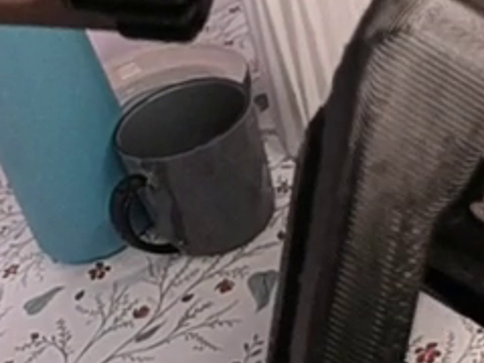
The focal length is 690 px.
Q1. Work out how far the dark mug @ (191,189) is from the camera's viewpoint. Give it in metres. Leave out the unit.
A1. 0.405

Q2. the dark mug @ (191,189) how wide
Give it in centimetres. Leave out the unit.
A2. 8.9

